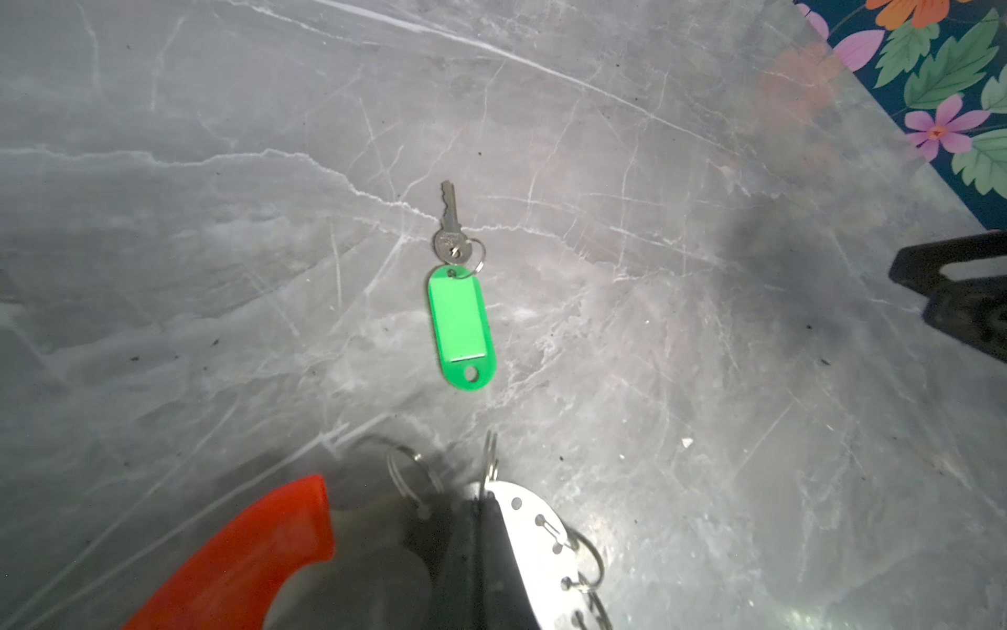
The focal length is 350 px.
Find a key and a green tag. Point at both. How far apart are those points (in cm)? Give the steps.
Key: pixel (452, 248), depth ≈ 15.0 cm
Green tag: pixel (467, 353), depth ≈ 13.7 cm
Offset in the image plane ≈ 4.1 cm
Depth offset = 15.0 - 13.7 = 1.3 cm
Straight-line distance = √(offset in the image plane² + depth offset²) = √(4.1² + 1.3²) = 4.3 cm
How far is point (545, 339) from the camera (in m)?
0.15
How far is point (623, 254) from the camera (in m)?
0.18
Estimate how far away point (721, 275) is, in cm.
20.0
